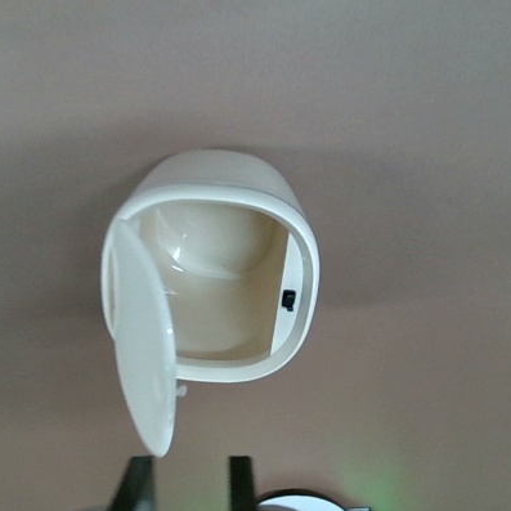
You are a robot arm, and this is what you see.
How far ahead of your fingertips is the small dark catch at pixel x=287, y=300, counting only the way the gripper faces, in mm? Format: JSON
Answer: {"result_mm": 159}
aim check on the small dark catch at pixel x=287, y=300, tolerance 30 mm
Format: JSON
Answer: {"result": false}
